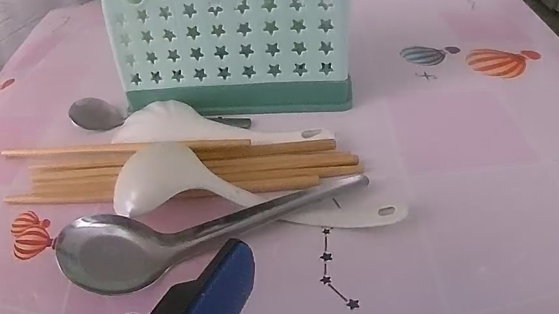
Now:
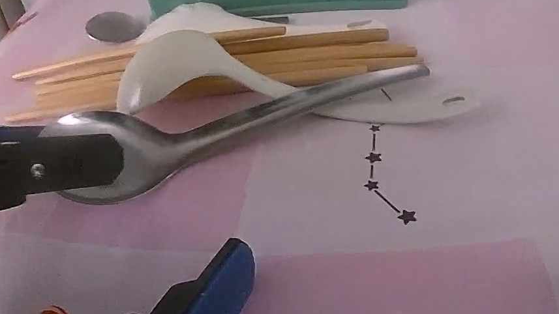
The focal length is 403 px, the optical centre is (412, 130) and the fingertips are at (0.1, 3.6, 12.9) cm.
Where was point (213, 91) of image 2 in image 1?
[194, 195]
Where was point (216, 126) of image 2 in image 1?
[201, 230]
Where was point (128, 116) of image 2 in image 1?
[129, 220]
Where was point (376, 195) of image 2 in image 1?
[329, 288]
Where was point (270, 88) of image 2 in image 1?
[242, 199]
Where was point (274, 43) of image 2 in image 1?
[241, 151]
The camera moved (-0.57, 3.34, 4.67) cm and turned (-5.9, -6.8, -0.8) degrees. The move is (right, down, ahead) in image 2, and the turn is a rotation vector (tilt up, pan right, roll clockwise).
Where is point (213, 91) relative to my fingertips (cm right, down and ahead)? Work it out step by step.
Match in image 1: (194, 195)
Lens distortion: too large to triangulate
Depth by eye: about 18.1 cm
Right of the camera: about -9.8 cm
Down from the camera: about -2.0 cm
Offset = (right, down, depth) - fingertips = (-9.8, -2.0, 18.1) - (0.1, 3.6, 12.9) = (-9.9, -5.6, 5.2) cm
Between the fingers? no
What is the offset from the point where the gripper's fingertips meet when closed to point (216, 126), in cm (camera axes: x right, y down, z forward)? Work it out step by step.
Match in image 1: (201, 230)
Lens distortion: too large to triangulate
Depth by eye: about 15.8 cm
Right of the camera: about -8.4 cm
Down from the camera: about -0.2 cm
Offset = (right, down, depth) - fingertips = (-8.4, -0.2, 15.8) - (0.1, 3.6, 12.9) = (-8.5, -3.8, 2.9) cm
Between the fingers? no
